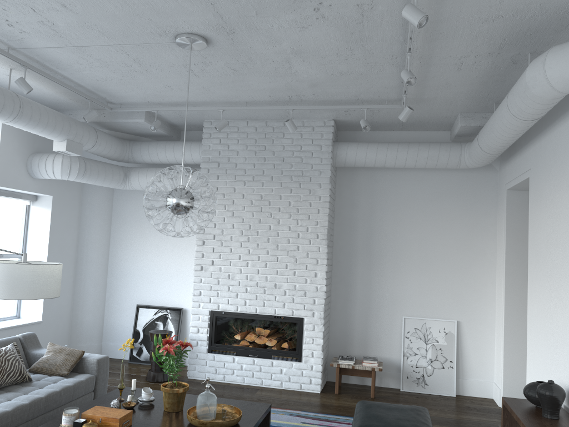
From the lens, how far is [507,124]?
4.00 m

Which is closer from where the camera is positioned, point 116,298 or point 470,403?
point 470,403

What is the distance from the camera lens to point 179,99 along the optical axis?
547 cm

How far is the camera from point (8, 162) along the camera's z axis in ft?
18.2

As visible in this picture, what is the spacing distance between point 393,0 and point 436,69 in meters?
1.27

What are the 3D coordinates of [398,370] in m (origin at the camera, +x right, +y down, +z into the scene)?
(1.41, 1.93, 6.09)

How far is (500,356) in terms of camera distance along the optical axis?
5585mm

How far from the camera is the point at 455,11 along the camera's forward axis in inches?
126

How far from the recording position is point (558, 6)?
10.1 ft

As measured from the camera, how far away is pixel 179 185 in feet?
11.5

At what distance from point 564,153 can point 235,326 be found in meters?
3.96

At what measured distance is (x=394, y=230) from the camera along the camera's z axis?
6.25 metres

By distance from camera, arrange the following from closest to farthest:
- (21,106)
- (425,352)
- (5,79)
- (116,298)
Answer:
(21,106)
(5,79)
(425,352)
(116,298)

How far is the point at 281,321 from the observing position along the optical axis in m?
5.85

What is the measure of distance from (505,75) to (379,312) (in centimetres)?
320

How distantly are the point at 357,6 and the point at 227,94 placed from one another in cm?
225

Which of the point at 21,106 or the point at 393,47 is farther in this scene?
the point at 21,106

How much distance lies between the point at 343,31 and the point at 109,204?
4.68 metres

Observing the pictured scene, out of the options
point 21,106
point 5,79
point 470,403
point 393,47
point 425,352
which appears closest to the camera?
point 393,47

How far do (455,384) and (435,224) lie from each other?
6.29ft

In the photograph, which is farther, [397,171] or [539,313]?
[397,171]

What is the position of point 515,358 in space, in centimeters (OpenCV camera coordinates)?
(257, 161, 547)

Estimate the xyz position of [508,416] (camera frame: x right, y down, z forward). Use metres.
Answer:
(1.65, 1.49, 3.62)
